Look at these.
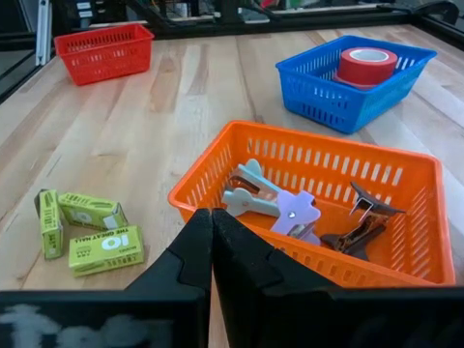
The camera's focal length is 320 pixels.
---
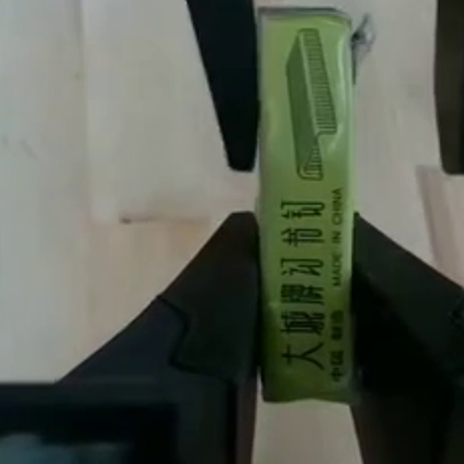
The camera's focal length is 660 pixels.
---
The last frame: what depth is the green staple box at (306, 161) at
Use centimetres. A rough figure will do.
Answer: 8
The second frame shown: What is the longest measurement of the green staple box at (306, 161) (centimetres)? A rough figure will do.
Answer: 5
